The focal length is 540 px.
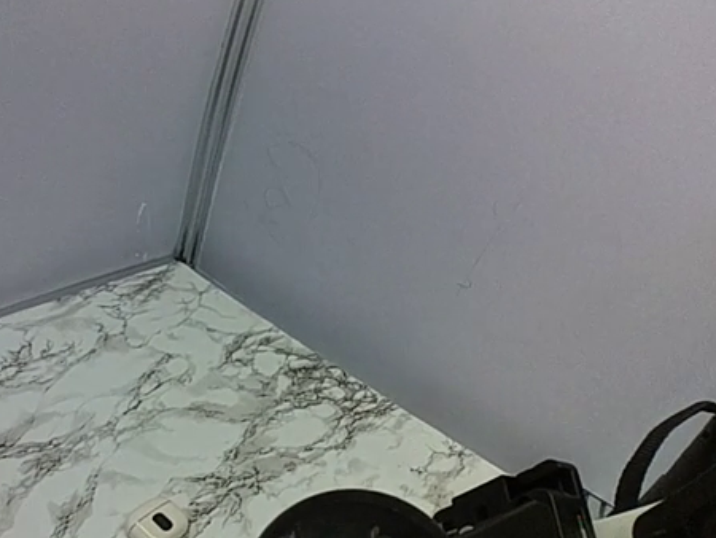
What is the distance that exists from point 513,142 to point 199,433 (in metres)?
0.491

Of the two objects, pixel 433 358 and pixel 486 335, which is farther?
pixel 433 358

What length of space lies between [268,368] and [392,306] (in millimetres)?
192

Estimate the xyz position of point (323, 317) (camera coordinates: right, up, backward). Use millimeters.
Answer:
(-52, -73, -807)

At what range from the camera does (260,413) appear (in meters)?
0.607

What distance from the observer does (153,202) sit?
788mm

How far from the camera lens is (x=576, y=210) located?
1.964 ft

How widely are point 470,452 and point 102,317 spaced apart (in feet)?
1.694

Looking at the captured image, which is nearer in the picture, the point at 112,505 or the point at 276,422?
the point at 112,505

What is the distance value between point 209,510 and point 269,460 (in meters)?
0.098

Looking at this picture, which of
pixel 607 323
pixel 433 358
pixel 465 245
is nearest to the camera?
pixel 607 323

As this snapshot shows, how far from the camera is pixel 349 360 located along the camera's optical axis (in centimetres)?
80.2

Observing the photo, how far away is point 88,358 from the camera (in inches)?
22.80

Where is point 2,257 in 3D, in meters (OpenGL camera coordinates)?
(-0.453, 0.018, -0.583)

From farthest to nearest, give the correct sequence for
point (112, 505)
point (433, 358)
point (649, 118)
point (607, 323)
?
point (433, 358)
point (607, 323)
point (649, 118)
point (112, 505)

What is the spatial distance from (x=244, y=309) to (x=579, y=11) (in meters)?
0.610

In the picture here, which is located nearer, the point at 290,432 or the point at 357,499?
the point at 357,499

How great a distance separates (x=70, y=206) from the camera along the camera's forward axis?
650 mm

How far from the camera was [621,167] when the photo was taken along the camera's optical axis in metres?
0.561

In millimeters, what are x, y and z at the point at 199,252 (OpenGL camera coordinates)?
(-274, 30, -906)

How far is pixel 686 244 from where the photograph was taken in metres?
0.540

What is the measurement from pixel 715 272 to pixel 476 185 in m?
0.311

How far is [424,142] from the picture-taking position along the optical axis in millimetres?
673
